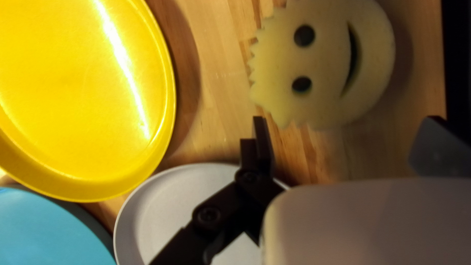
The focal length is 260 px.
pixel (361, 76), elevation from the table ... 39 millimetres.
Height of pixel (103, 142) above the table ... 0 millimetres.
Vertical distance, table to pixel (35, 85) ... 0 millimetres.
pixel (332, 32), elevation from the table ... 38 millimetres.
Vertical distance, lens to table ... 233 millimetres.
